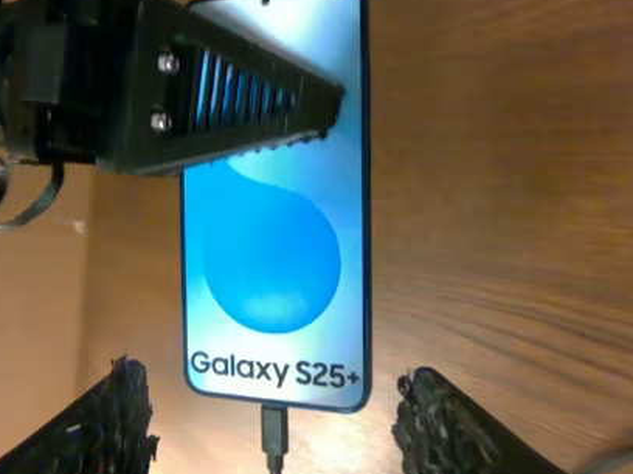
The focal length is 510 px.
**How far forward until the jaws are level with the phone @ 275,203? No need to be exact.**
0.11 m.

